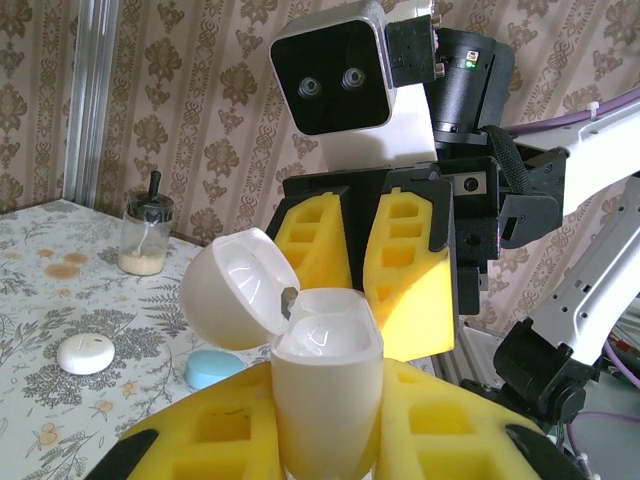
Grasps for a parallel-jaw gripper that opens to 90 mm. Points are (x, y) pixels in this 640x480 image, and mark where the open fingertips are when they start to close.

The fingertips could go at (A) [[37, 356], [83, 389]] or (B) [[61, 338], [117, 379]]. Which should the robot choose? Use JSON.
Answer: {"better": "B", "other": "slips"}

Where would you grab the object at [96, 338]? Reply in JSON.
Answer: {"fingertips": [[43, 360], [125, 357]]}

